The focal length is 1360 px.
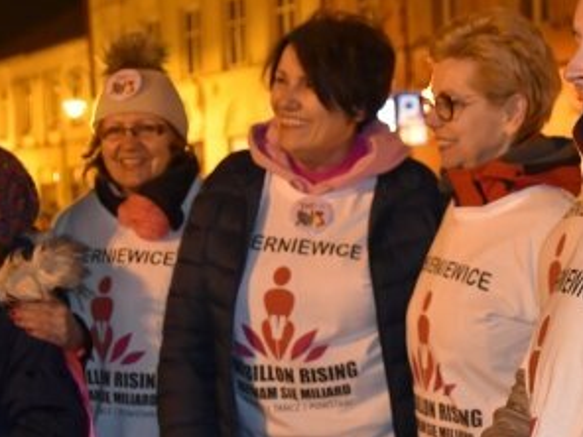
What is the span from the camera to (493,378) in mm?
3182

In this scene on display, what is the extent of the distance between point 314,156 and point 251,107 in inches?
1099

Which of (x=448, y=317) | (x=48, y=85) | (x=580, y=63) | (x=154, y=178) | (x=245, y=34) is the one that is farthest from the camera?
(x=48, y=85)

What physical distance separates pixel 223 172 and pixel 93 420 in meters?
0.83

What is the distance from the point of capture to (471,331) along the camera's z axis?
10.4 feet

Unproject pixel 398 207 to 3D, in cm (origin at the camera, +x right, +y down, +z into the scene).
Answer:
(28, -3, 359)

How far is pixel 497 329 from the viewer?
316cm

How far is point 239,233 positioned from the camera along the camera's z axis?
3.61 metres

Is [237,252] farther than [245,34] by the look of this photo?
No

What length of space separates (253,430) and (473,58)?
1.13m

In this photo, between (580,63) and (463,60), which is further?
(463,60)

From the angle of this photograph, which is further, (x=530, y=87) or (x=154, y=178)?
(x=154, y=178)

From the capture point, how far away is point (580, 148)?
86.6 inches

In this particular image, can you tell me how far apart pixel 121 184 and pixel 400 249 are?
3.55ft

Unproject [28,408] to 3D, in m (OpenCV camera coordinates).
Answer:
(-0.62, 0.45, 3.32)

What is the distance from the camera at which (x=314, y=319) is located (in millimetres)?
3502

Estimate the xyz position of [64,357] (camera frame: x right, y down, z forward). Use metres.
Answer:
(-0.55, 0.34, 3.41)

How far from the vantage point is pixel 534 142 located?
336 centimetres

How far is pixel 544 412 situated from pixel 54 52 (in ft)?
145

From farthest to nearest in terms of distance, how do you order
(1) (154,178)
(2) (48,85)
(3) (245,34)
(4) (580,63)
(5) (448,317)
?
(2) (48,85)
(3) (245,34)
(1) (154,178)
(5) (448,317)
(4) (580,63)

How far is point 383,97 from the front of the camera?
3751mm

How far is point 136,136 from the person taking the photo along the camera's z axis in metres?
4.23

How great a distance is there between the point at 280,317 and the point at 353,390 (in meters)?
0.27
